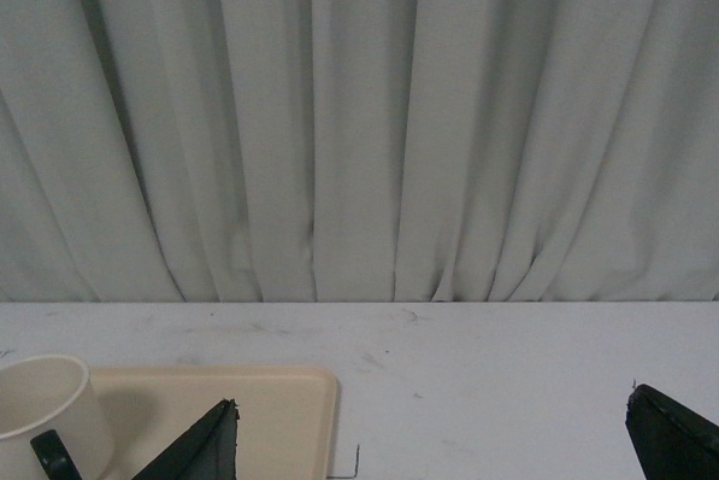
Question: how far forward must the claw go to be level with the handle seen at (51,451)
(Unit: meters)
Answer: 0.146 m

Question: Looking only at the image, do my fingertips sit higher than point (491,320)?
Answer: no

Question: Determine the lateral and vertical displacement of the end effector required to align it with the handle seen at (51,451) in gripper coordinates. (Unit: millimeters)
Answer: left 224 mm, down 180 mm

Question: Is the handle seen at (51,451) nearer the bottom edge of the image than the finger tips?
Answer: yes

